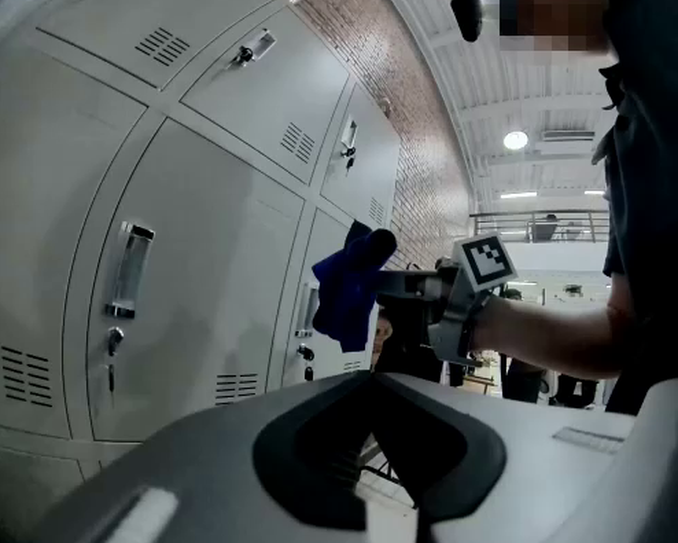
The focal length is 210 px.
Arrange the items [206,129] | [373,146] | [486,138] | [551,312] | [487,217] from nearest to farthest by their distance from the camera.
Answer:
[551,312] → [206,129] → [373,146] → [486,138] → [487,217]

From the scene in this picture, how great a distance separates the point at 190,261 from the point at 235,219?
8.8 cm

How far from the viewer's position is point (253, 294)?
0.317 m

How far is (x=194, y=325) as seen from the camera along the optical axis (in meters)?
0.252

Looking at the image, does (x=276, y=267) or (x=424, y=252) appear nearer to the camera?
(x=276, y=267)

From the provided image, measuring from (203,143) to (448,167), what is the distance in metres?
3.908

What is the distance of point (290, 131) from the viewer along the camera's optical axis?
0.355 metres

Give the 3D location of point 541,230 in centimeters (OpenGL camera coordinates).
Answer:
(455.5, 98.0, -335.2)

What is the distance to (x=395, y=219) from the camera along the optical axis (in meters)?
1.715

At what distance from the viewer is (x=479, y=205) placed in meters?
4.811

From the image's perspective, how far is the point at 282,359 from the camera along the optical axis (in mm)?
351

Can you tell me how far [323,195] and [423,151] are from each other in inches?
98.67

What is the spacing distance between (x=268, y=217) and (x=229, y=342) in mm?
203

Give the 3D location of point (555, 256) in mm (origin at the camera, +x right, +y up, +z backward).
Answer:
(4472, 340, -2949)

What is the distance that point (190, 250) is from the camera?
25.0 centimetres

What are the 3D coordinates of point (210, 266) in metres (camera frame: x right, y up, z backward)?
(-0.178, 0.008, -0.270)

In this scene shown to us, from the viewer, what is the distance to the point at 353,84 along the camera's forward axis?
490mm

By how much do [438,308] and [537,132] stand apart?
5615 millimetres

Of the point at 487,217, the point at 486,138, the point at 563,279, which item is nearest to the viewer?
the point at 563,279

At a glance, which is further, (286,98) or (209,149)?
(286,98)

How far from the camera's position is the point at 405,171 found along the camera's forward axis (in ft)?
6.106

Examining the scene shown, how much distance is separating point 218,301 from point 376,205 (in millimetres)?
480
